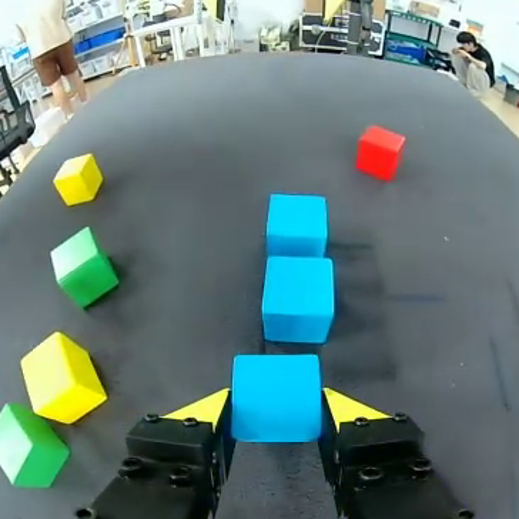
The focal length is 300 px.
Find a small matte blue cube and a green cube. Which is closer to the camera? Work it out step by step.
Small matte blue cube: pixel (275, 389), depth ≈ 9.4 cm
Green cube: pixel (83, 268), depth ≈ 13.7 cm
Comparison: 9.4 < 13.7
Closer to the camera: small matte blue cube
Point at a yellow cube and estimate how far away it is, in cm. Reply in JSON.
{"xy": [60, 378], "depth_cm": 9.9}
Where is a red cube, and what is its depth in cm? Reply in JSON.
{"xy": [381, 144], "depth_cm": 19.8}
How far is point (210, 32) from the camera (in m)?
1.759
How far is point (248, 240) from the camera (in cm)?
18.2
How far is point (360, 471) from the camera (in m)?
0.062
